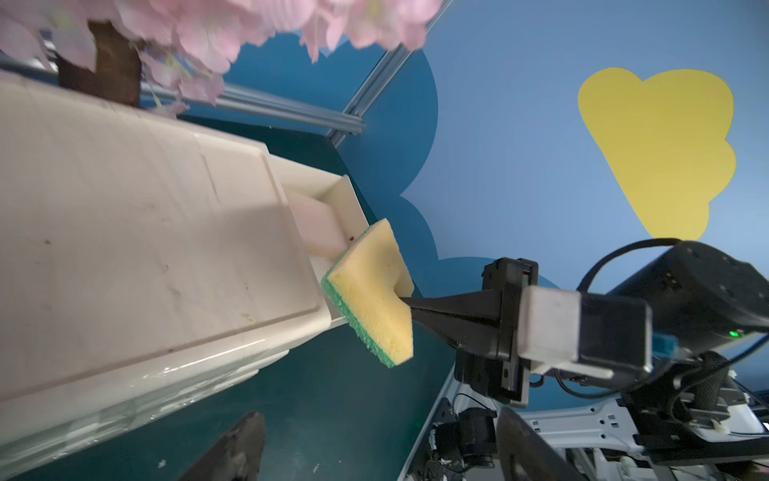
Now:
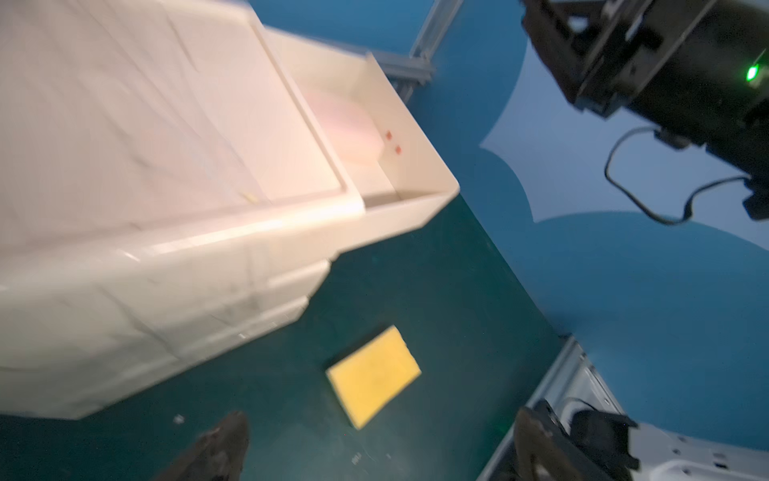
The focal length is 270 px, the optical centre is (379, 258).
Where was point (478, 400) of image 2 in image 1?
[401, 404]
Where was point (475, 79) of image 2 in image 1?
[398, 144]
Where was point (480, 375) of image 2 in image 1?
[402, 384]
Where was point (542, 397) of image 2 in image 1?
[444, 396]
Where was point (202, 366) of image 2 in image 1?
[180, 412]
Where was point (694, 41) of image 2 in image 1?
moved
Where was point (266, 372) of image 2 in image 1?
[237, 408]
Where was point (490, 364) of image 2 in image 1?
[408, 374]
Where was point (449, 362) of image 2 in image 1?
[380, 377]
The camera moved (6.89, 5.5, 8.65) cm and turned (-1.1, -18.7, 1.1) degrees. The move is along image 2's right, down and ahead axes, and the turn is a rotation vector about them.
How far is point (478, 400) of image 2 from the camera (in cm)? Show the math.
Match in image 1: (401, 404)
Lens distortion: small, but non-square pixels can throw off triangulation
Depth ≈ 41.7 cm
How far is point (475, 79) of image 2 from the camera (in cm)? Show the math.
Match in image 1: (398, 144)
Lens distortion: small, but non-square pixels can throw off triangulation
Depth ≈ 57.1 cm
